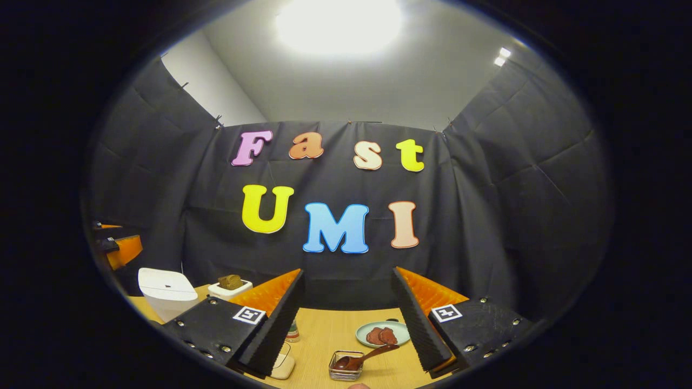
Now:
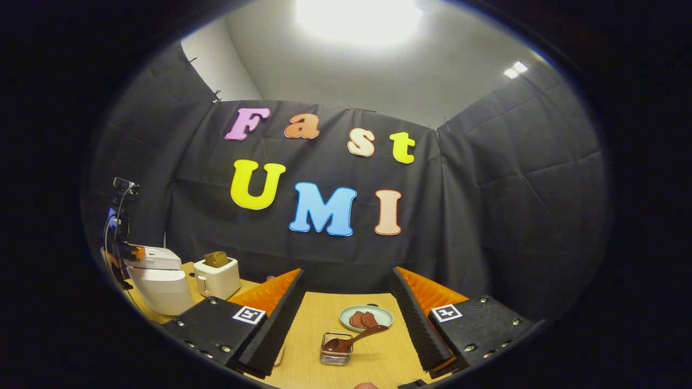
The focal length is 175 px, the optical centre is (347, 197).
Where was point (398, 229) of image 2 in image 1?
[416, 241]
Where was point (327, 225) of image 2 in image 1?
[341, 243]
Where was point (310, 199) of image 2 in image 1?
[321, 219]
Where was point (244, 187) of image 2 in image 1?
[255, 212]
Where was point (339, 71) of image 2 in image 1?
[337, 86]
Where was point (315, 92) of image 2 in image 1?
[318, 109]
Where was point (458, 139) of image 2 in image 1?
[465, 138]
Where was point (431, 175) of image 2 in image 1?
[443, 180]
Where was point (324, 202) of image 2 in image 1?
[336, 221]
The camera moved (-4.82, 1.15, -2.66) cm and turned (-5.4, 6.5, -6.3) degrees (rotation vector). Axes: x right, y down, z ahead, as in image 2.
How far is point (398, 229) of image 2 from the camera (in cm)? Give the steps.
Match in image 1: (416, 241)
Lens distortion: too large to triangulate
Depth by eye ≈ 98.8 cm
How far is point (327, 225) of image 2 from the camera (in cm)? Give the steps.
Match in image 1: (341, 243)
Lens distortion: too large to triangulate
Depth by eye ≈ 94.2 cm
